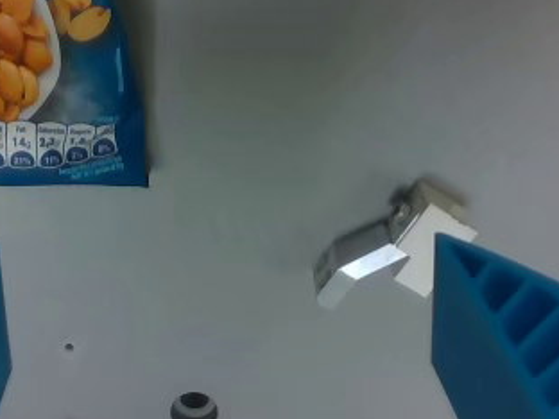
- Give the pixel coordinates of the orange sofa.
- I don't see any orange sofa in this image.
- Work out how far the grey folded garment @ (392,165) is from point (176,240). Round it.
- I can't see the grey folded garment here.
